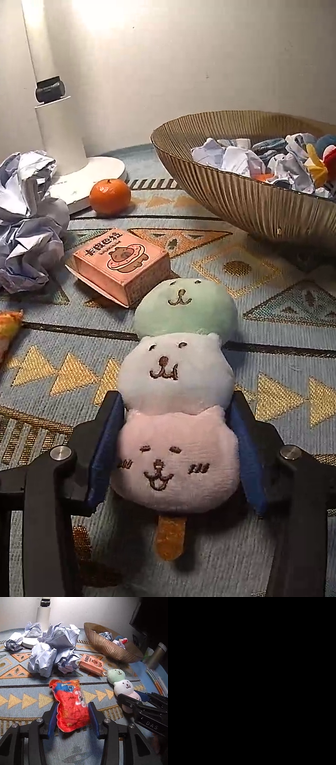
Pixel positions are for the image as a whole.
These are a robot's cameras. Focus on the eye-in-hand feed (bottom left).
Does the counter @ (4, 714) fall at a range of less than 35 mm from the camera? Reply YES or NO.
NO
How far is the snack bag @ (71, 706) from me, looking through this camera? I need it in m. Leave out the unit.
0.109
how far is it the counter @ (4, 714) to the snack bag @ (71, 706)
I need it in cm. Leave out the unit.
10.7
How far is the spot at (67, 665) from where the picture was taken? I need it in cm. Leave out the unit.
14.7
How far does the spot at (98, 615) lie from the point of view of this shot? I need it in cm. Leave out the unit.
32.1
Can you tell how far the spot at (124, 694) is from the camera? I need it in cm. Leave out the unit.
15.5
